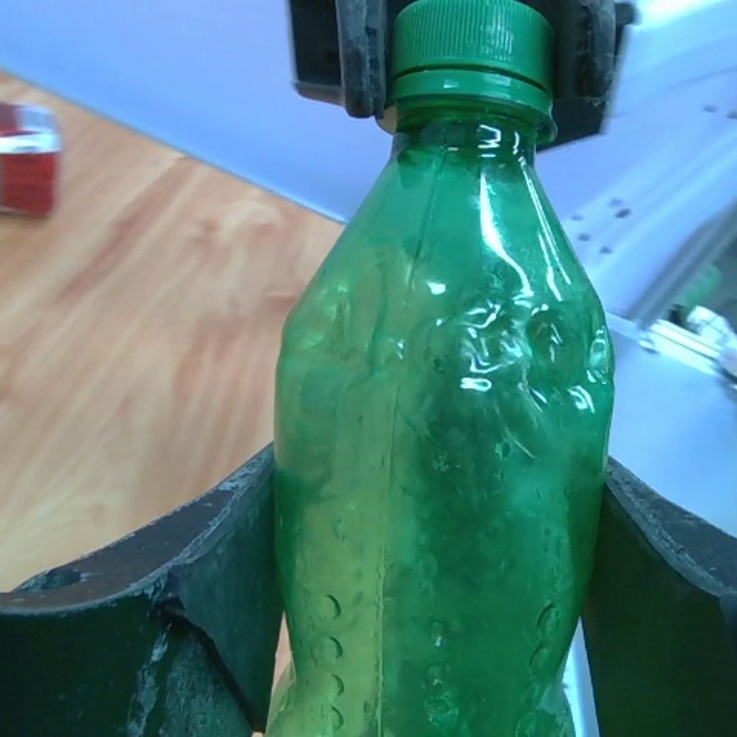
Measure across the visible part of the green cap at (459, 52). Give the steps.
Real size ≈ 2.6 cm
Edges: (394, 49), (552, 57)
Size in the image = √((552 - 394)² + (57 - 49)²) = 158 px
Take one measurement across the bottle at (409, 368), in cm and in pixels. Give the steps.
Real size ≈ 5.4 cm
Edges: (278, 365), (611, 373)
Size in the image = √((611 - 278)² + (373 - 365)²) = 333 px
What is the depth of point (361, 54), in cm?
10.3
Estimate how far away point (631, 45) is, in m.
0.300
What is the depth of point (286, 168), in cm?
73.9
